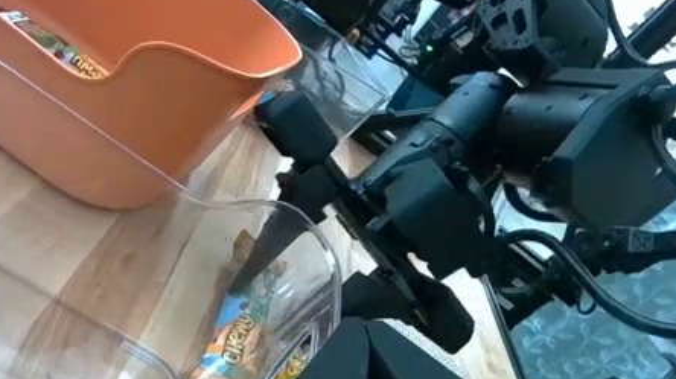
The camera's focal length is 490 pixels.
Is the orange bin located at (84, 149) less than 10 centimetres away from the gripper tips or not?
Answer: No
